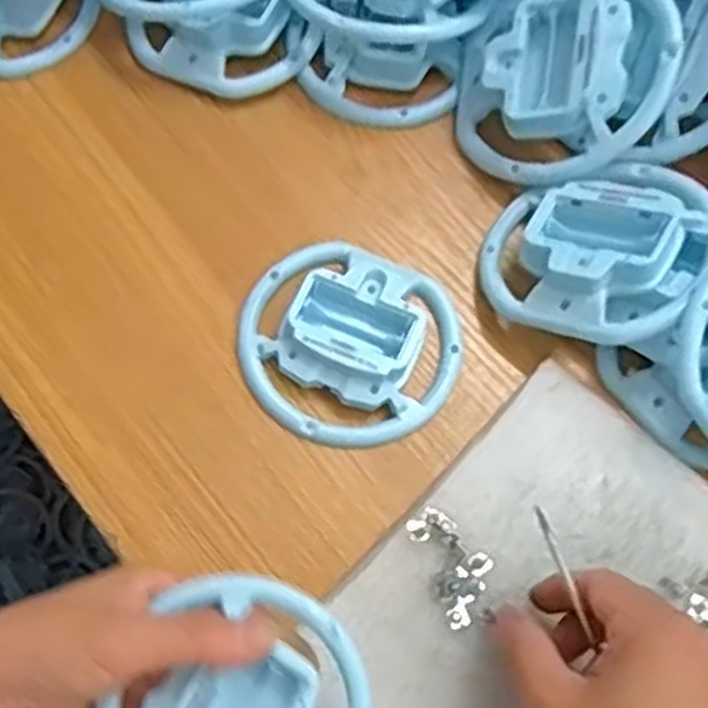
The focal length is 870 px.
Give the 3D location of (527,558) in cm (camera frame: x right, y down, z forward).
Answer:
(7.5, 9.1, 38.9)

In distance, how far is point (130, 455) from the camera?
0.392m

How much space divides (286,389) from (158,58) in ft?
0.636

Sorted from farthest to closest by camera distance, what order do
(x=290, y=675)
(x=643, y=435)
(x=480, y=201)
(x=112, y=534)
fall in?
(x=480, y=201) → (x=643, y=435) → (x=112, y=534) → (x=290, y=675)

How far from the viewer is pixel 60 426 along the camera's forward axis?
15.40 inches

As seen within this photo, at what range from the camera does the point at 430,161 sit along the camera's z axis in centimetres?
48.3

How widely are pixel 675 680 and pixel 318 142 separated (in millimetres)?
308

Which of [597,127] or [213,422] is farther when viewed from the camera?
[597,127]

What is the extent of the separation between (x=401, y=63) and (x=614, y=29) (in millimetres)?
98

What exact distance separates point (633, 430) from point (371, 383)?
0.121 meters

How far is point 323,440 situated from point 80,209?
16.7cm

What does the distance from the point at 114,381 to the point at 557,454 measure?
0.206m

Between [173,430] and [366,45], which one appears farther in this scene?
[366,45]

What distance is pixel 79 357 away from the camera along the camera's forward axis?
15.99 inches

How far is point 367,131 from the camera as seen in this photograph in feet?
1.595

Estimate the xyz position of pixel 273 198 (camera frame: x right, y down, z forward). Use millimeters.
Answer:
(-43, -75, 462)

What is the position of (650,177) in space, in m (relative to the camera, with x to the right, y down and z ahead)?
(0.135, -0.077, 0.463)

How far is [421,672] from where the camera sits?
36.0 cm

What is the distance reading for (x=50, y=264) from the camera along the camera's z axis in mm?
423

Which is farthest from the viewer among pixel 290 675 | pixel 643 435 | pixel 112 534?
pixel 643 435

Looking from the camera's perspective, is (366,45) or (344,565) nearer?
(344,565)

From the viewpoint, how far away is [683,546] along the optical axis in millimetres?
406

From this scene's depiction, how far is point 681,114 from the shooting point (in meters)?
0.475
